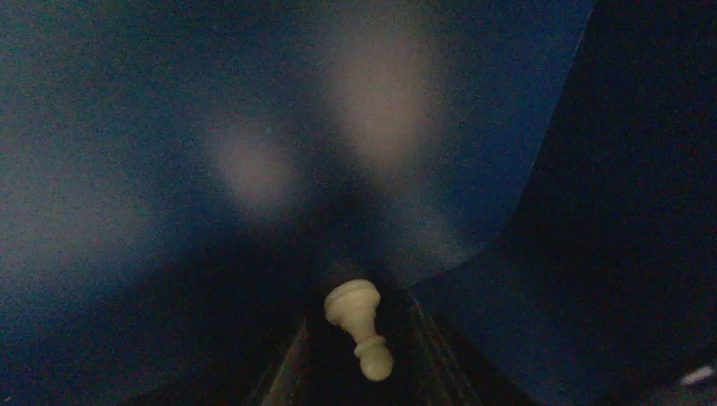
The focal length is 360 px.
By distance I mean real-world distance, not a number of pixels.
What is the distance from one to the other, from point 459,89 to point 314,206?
3.5 centimetres

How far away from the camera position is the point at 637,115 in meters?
0.060

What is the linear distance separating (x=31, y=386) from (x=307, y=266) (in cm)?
6.2

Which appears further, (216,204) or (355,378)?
(355,378)

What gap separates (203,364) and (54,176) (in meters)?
0.064

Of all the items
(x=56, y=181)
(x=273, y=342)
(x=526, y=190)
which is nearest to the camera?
(x=56, y=181)

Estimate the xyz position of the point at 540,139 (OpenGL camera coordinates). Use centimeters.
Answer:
(4.2, 1.6, -8.4)

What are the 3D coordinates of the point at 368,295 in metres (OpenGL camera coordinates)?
(0.002, -0.022, -0.091)

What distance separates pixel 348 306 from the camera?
89mm

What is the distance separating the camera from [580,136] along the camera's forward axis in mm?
73

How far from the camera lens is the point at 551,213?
0.089m

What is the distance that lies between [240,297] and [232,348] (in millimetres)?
21

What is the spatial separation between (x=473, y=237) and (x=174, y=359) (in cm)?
8.4

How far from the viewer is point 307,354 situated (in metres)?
0.071

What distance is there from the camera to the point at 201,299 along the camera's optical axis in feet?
0.253

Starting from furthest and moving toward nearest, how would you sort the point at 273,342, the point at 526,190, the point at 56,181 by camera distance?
the point at 526,190
the point at 273,342
the point at 56,181

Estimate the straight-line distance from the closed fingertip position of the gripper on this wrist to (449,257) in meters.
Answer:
0.032

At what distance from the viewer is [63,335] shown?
6.9 cm

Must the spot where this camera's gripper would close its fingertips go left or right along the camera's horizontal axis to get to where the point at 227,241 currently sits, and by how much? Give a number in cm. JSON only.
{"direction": "left", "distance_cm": 2.7}

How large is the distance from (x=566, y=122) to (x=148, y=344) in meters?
0.103

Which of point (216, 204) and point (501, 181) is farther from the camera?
point (501, 181)

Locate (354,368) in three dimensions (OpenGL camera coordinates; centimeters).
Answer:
(-0.1, -4.0, -8.9)

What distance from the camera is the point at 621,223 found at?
0.229 ft

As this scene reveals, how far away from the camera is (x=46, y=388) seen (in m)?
0.077

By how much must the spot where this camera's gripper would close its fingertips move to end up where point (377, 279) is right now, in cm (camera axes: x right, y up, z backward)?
(0.3, 1.4, -0.3)

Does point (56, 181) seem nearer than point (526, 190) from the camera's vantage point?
Yes
